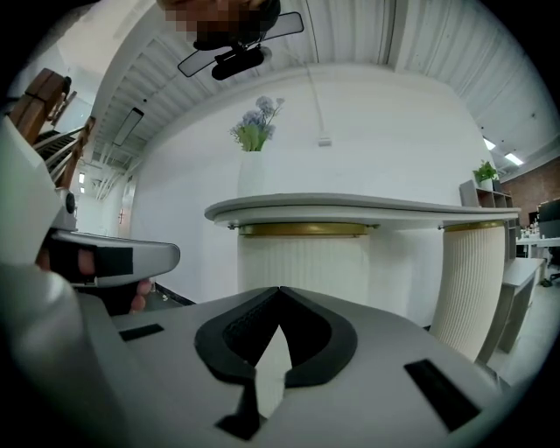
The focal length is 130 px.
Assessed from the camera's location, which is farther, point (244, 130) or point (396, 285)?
point (396, 285)

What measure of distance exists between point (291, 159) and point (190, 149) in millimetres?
1201

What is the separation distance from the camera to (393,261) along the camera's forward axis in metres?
0.586

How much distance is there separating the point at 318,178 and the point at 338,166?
0.498 ft

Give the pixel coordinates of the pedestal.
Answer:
[301,268]

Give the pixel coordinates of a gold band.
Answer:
(301,230)

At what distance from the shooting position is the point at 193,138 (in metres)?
1.214

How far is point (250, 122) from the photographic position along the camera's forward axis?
295mm

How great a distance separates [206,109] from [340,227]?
2062mm

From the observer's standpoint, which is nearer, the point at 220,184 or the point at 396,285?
the point at 396,285

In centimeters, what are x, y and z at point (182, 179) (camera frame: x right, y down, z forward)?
(-100.2, -43.6, 114.9)

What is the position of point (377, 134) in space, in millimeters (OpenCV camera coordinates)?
(673, -606, 688)

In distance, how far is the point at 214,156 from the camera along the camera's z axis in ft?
3.443

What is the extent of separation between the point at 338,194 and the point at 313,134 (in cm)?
89.9

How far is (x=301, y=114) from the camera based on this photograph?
0.865 m

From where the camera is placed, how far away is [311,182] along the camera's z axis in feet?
2.555

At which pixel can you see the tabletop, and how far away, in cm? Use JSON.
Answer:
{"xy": [350, 209], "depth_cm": 17.1}

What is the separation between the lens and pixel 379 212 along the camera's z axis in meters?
0.173

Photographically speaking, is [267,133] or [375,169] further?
[375,169]

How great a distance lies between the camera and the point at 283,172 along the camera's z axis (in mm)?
840
